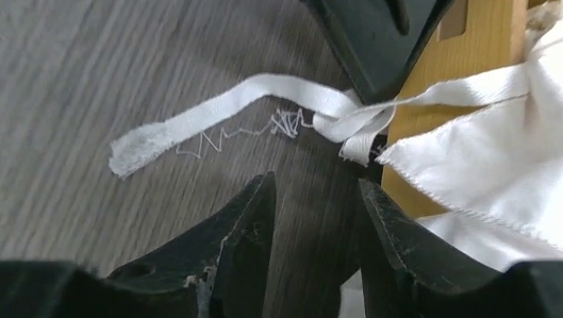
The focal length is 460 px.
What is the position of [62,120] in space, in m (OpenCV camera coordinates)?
(-0.073, -0.013, 0.160)

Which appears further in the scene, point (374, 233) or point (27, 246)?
point (27, 246)

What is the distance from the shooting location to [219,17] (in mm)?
196

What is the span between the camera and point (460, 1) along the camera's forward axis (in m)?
0.175

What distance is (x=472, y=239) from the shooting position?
0.112 m

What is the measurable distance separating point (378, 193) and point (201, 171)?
87 mm

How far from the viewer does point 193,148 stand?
0.610ft

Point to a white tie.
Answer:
[220, 109]

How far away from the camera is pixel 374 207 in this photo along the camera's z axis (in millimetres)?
110

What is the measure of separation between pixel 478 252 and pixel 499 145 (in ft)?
0.123

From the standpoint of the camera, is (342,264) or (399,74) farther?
(342,264)

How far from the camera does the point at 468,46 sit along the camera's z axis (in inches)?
6.48

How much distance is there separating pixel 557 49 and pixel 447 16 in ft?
0.166

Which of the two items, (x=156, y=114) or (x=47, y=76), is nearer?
(x=47, y=76)

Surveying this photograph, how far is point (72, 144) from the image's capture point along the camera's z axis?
0.161m

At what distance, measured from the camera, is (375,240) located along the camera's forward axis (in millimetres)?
95

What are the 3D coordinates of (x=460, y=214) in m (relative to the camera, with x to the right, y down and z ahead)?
(0.046, 0.014, 0.116)

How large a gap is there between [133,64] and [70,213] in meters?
0.057
